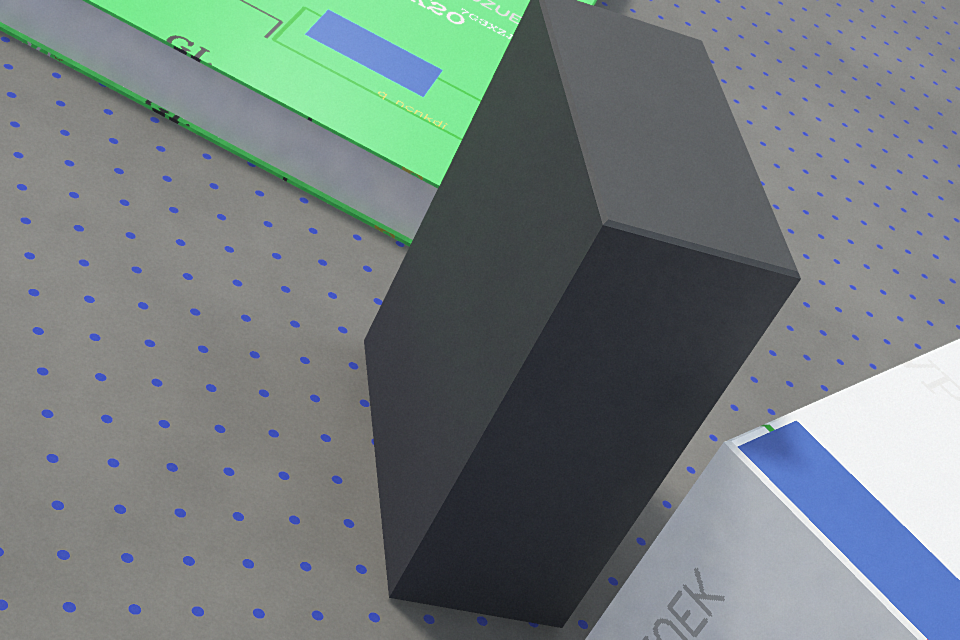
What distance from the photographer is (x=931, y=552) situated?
28.5cm

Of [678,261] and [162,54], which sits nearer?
[678,261]

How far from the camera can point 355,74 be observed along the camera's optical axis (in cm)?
42.5

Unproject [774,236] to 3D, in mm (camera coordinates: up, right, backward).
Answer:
(15, 51, -283)

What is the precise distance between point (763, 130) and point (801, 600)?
11.49 inches

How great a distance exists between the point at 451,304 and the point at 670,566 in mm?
68

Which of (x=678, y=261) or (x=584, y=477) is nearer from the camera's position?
(x=678, y=261)

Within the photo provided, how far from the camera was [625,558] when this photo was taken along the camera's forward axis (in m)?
0.358

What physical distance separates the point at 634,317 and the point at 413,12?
211 millimetres

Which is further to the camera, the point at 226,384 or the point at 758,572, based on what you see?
the point at 226,384

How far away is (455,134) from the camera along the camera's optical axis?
0.423 meters

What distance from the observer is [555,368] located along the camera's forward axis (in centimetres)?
28.4

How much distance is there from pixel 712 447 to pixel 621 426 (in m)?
0.111

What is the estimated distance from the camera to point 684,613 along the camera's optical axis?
0.300 metres

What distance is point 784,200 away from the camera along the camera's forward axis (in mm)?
516

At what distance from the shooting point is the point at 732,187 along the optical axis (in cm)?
29.0

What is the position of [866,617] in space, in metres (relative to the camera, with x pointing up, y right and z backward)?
(-0.050, 0.065, -0.273)
